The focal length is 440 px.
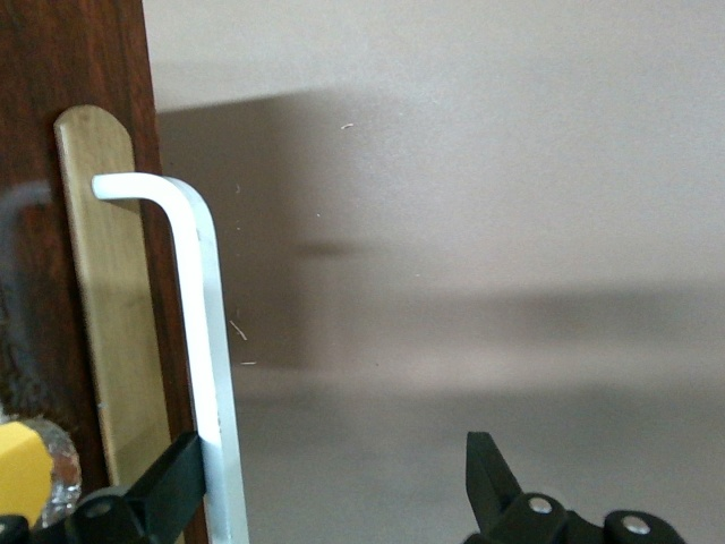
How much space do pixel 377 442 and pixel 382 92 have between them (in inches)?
8.60

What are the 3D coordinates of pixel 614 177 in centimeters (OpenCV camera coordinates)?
(13.6, -5.4, 23.8)

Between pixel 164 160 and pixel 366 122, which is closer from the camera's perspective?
pixel 366 122

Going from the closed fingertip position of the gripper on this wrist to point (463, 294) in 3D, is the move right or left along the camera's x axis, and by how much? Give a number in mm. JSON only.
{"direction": "right", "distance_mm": 69}

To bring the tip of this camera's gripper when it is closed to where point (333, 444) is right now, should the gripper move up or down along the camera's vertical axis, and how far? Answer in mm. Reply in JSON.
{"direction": "down", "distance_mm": 50}

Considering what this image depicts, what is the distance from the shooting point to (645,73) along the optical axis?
22.8 centimetres

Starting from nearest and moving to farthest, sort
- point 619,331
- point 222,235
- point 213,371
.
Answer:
point 213,371 < point 619,331 < point 222,235

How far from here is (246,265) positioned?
28.8cm

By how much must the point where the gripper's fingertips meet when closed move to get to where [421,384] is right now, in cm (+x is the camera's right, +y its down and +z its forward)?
(4.5, 0.5, 11.1)

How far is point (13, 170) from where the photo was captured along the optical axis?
4.95 inches

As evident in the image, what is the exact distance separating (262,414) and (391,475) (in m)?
0.096

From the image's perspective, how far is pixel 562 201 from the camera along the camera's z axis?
0.803 ft

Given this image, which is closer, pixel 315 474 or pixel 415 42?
pixel 415 42

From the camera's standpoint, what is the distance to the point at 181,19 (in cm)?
27.3

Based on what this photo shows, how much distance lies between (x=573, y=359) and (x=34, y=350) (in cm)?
25.4

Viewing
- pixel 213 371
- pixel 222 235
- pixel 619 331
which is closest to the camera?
pixel 213 371

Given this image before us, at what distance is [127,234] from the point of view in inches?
5.85

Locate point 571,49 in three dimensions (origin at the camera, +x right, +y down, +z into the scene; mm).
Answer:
(110, -122, 234)

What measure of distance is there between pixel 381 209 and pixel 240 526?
0.181 m

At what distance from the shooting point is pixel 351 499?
0.971 ft

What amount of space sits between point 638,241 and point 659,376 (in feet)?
0.256

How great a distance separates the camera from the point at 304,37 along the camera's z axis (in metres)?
0.260

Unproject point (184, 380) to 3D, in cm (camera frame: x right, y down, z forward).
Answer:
(-6.9, 3.9, 16.6)

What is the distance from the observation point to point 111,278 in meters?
0.143

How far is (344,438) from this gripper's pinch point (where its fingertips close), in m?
0.135

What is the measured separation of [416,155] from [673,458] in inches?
9.05

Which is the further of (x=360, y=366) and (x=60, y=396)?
(x=360, y=366)
